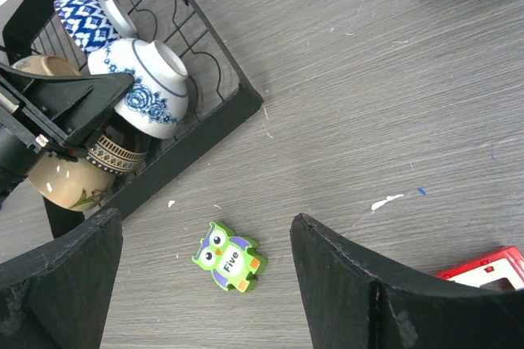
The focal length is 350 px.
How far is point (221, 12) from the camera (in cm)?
42.2
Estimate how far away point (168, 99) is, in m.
0.331
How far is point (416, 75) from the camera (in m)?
0.302
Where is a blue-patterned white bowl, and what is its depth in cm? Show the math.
Location: (97, 23)
Edge pixels: (66, 29), (118, 9)
Apparent size = sqrt((118 - 66)^2 + (29 - 9)^2) = 56 px
True size: about 6.6 cm
Distance = focal length * true size / apparent size = 350 * 6.6 / 56 = 41.2 cm
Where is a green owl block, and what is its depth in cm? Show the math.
Location: (227, 257)
Edge pixels: (201, 245), (257, 274)
Apparent size = sqrt((257 - 201)^2 + (274 - 245)^2) = 63 px
True size: about 6.6 cm
Distance = focal length * true size / apparent size = 350 * 6.6 / 63 = 36.7 cm
